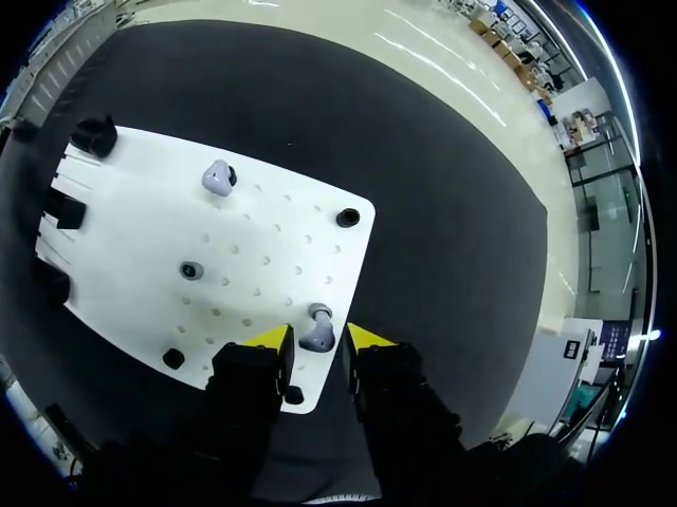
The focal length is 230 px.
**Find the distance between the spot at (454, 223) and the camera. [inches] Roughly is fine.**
7 in

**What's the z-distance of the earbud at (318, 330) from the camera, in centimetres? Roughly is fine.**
10 cm

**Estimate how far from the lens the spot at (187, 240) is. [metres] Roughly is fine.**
0.12 m

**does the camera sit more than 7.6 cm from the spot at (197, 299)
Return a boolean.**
true

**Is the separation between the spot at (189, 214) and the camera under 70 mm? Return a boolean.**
false

